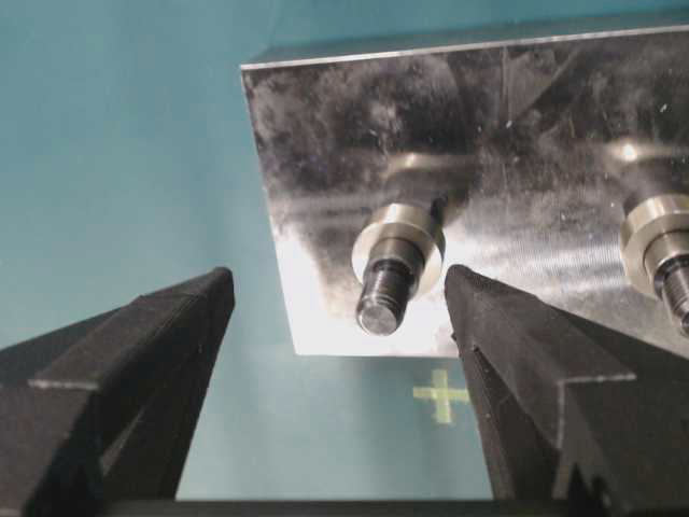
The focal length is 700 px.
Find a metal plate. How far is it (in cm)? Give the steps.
Pixel: (522, 131)
Endpoints: (268, 192), (624, 190)
Apparent size = √((624 - 268)² + (192 - 190)²) = 356 px
Physical size ≈ 10.2 cm
Distance from the camera = focal length · physical size / apparent size = 700 · 10.2 / 356 = 20.1 cm
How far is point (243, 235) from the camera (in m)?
0.253
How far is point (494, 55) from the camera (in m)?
0.181
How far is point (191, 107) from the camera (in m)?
0.233
